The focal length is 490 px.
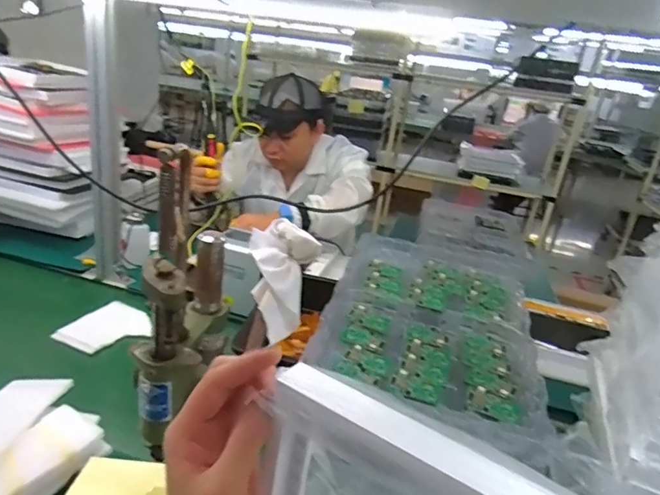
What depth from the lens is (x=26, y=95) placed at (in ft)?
2.948

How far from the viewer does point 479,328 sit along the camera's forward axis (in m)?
0.727

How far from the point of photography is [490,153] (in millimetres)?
2383

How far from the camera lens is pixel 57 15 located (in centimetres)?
206.6

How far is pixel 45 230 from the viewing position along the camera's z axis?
104.8 centimetres

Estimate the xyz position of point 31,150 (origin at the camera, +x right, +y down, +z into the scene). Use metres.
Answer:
(-0.609, -0.198, 0.972)

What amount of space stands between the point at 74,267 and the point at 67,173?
204 millimetres

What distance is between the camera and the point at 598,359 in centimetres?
73.3

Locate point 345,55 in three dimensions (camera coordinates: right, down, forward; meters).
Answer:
(0.077, -0.950, 2.425)

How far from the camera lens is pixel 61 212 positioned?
3.380 feet

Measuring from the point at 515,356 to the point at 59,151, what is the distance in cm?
93.4

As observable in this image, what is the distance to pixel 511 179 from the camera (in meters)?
2.288

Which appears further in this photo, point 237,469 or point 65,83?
point 65,83

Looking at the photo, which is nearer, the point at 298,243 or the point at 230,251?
the point at 298,243

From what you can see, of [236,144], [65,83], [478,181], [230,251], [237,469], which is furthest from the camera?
[478,181]

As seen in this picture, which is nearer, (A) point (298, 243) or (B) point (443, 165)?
(A) point (298, 243)

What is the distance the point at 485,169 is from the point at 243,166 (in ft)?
4.744

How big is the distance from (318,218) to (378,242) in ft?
0.724

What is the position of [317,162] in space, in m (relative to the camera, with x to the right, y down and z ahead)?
(-0.032, -0.222, 1.274)

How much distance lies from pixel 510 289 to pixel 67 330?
76.5 centimetres

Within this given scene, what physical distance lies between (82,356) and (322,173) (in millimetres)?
726

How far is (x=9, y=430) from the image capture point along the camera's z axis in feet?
1.777

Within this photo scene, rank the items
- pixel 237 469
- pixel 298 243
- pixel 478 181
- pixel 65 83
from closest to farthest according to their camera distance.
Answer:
pixel 237 469 → pixel 298 243 → pixel 65 83 → pixel 478 181
